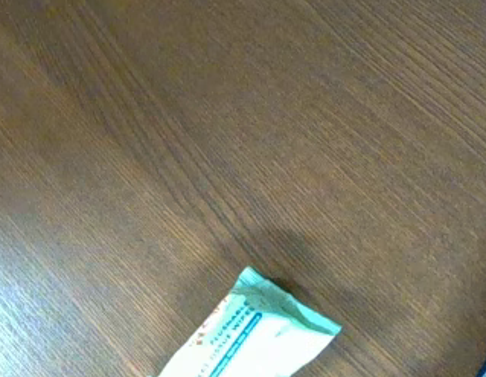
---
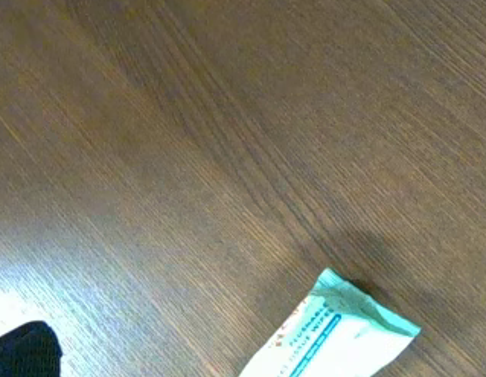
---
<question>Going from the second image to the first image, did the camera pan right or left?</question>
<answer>right</answer>
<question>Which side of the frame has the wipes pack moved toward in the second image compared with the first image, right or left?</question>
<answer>right</answer>
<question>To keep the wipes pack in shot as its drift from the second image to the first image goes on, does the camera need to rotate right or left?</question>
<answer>left</answer>
